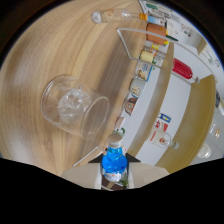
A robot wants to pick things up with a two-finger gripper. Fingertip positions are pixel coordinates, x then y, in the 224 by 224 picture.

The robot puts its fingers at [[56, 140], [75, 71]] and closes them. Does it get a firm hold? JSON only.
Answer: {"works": false, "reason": "slips"}

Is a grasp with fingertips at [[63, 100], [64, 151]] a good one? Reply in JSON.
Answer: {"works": false, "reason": "slips"}

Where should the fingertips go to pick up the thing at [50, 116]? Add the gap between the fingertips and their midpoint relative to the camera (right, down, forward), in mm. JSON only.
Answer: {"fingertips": [[65, 136], [92, 81]], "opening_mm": 88, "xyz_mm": [-46, -5, 112]}

